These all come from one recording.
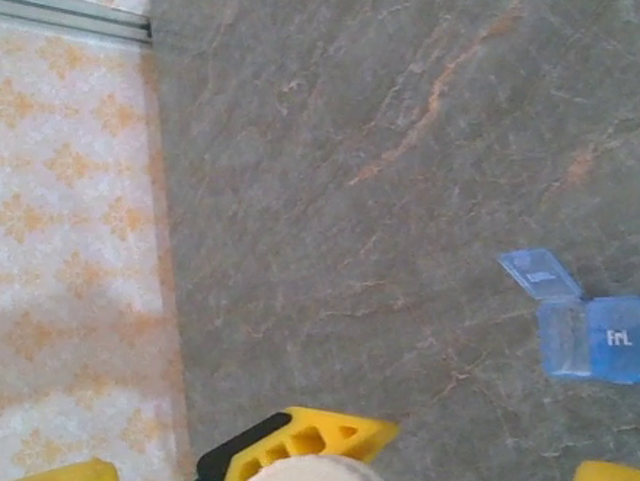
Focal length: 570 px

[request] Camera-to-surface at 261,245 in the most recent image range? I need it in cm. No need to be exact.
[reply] around 55 cm
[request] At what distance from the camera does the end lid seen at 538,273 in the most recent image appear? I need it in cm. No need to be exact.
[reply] around 27 cm
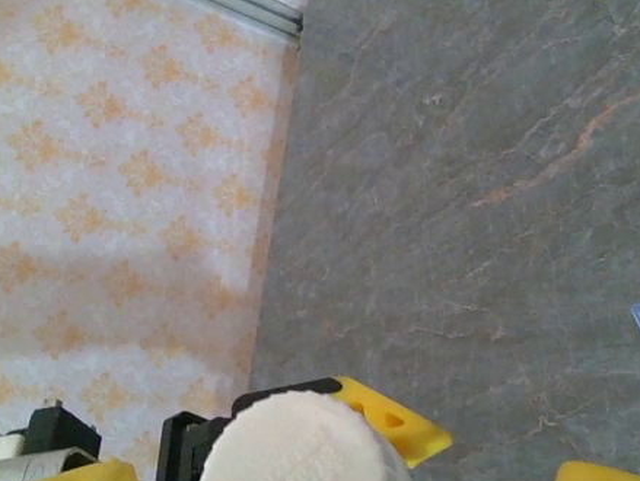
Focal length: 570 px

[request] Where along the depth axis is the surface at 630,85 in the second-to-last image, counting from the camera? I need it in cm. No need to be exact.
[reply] around 28 cm
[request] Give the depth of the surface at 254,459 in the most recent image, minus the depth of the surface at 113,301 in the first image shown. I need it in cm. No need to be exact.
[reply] -64 cm
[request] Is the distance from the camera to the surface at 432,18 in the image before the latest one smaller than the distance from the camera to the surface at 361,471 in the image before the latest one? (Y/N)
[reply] N
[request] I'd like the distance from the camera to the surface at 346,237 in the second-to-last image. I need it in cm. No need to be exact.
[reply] around 45 cm
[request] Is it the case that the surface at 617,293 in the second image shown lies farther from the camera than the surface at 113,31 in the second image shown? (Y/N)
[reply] N
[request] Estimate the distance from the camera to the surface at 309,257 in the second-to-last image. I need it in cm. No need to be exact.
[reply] around 49 cm
